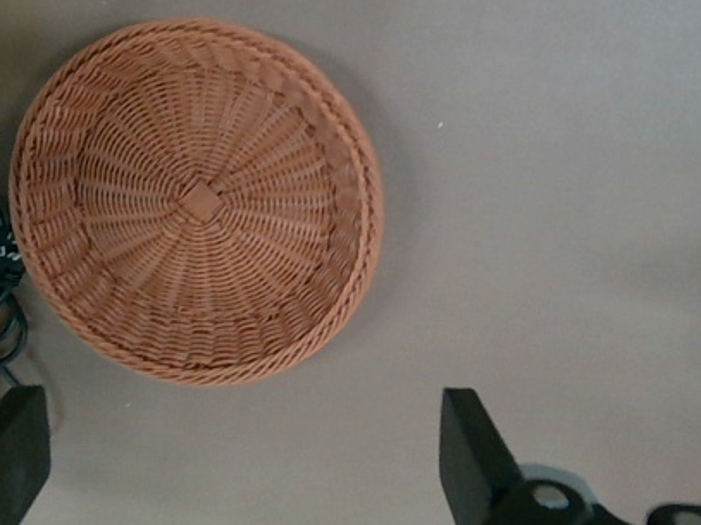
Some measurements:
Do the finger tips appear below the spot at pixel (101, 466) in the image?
no
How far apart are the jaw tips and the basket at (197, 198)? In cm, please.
about 39.8 cm
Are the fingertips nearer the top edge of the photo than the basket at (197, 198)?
no
